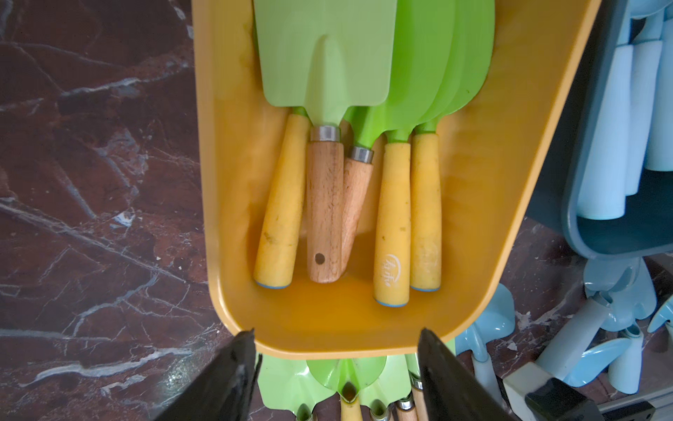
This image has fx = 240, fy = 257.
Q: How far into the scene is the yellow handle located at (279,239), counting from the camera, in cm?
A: 14.3 cm
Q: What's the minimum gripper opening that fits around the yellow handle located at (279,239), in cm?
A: 2.1 cm
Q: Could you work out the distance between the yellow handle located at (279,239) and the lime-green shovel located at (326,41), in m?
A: 0.105 m
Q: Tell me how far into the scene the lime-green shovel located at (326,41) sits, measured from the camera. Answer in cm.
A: 12.2 cm
